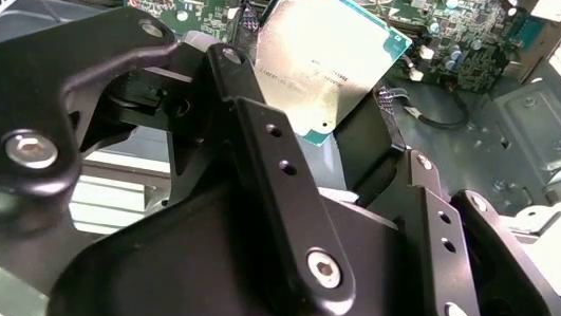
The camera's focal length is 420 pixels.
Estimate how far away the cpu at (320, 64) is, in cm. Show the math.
Real size: about 4.5 cm
Edge pixels: (260, 24), (364, 93)
Size in the image = sqrt((364 - 260)^2 + (93 - 24)^2) = 125 px
Distance = focal length * real size / size in the image = 420 * 4.5 / 125 = 15.1 cm
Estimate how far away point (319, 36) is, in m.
0.137
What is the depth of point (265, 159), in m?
0.082
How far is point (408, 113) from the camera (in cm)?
32.3
